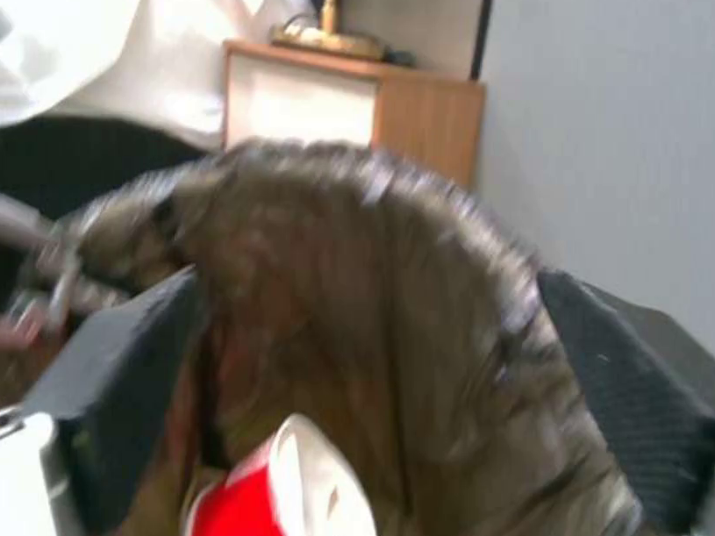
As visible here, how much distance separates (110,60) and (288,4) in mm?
402

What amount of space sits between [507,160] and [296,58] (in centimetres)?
44.2

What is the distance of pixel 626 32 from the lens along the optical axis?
703 millimetres

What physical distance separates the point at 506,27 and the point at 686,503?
0.859 meters

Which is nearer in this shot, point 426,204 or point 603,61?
point 426,204

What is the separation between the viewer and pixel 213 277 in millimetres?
261

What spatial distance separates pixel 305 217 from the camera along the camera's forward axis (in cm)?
24.2

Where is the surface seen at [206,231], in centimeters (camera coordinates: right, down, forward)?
(-8.6, -1.6, 23.7)

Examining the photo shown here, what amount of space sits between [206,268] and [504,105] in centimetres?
74.8

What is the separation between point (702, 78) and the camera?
0.654 m

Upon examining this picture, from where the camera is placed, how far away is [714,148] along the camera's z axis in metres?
0.660

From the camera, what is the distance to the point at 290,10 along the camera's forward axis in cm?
91.9

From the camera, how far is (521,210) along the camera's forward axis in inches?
34.14

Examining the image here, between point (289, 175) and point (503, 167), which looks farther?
point (503, 167)

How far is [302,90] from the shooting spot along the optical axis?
0.741 meters

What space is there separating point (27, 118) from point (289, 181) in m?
0.591

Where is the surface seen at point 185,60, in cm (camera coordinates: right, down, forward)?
(-32.1, -29.2, 78.0)

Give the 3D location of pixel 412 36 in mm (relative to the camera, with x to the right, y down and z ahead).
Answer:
(122, -388, 963)

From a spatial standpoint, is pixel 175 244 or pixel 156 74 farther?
pixel 156 74

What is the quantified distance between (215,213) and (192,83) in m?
0.662

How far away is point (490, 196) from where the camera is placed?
0.904 metres
